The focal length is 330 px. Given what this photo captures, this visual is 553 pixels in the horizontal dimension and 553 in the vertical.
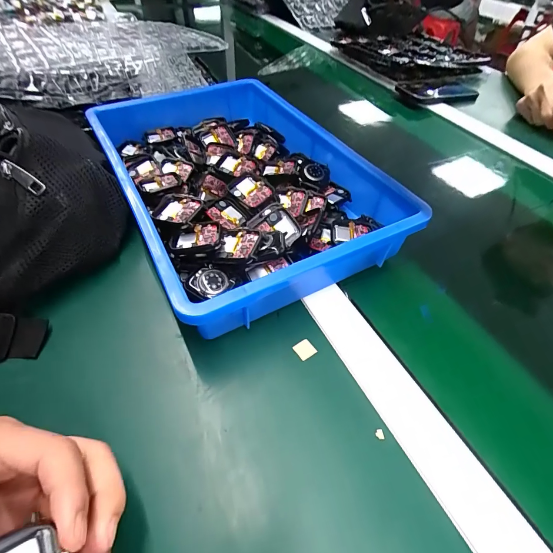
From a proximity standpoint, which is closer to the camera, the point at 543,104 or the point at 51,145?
the point at 51,145

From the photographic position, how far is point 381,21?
89.1cm

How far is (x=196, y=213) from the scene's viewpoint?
0.301m

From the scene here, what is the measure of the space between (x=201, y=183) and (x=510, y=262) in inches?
39.69

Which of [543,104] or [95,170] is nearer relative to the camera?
[95,170]

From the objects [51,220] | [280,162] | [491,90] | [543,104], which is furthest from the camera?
[491,90]

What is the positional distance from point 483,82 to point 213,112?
69.1cm

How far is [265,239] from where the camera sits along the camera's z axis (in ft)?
0.946

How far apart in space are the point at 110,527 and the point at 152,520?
2.55 inches

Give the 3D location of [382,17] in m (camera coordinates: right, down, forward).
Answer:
(0.281, -0.689, 0.880)

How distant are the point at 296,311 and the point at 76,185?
23.7 centimetres

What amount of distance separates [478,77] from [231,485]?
3.106ft

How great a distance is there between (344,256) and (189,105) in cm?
35.4

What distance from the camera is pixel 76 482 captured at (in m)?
0.154

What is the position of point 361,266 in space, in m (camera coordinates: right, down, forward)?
(0.086, -0.010, 0.333)

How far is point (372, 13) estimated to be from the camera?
2.804 feet

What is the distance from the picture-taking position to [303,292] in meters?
0.310

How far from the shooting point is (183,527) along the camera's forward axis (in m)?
0.216

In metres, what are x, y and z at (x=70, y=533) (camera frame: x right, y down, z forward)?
(-0.089, 0.111, 0.143)

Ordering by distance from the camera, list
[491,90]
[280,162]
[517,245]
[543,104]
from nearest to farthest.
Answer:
1. [280,162]
2. [543,104]
3. [491,90]
4. [517,245]

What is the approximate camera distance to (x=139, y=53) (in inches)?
16.83

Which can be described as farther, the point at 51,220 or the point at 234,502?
the point at 51,220

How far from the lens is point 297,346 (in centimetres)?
28.5
